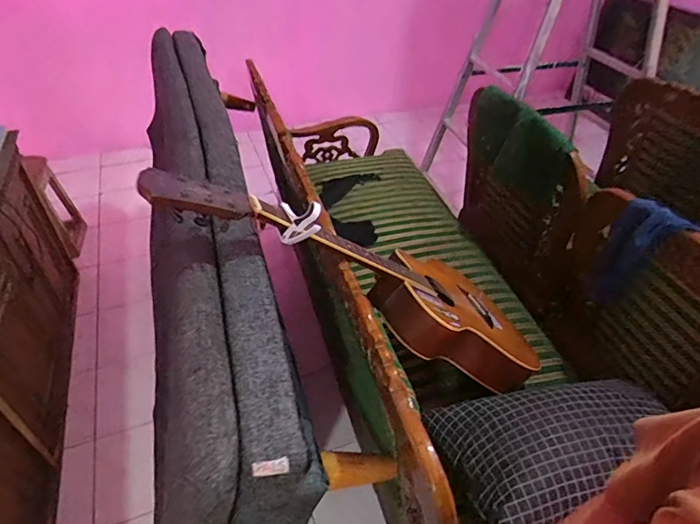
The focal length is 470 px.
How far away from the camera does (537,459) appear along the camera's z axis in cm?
90.0

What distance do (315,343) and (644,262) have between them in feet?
5.554

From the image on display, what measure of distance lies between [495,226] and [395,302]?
914 millimetres

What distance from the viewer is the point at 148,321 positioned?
73.84 inches

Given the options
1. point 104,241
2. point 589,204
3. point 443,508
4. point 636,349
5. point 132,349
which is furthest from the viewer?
point 104,241

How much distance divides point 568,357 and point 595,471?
1.439 ft

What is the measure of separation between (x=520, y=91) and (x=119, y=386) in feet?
6.592

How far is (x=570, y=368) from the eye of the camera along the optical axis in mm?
1254

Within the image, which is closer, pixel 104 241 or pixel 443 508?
pixel 443 508

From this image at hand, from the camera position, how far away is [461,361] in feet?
3.393

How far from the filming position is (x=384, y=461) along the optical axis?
0.797 metres

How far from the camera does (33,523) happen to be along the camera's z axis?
4.068ft

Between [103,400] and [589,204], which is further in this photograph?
[103,400]

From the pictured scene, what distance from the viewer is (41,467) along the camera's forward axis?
4.404 ft

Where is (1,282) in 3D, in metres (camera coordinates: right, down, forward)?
(-0.988, 0.058, 1.332)

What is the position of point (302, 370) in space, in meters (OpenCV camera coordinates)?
(-0.244, 0.561, 2.421)

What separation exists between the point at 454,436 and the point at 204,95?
3.385ft

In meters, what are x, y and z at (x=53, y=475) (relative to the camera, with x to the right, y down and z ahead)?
(-0.878, 0.633, 1.389)

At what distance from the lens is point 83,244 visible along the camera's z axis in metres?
2.381

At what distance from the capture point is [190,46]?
1521 mm

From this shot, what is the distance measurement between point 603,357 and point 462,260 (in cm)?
49.0

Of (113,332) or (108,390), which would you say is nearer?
(108,390)

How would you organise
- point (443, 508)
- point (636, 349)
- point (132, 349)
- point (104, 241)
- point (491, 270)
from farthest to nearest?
point (104, 241)
point (132, 349)
point (491, 270)
point (636, 349)
point (443, 508)
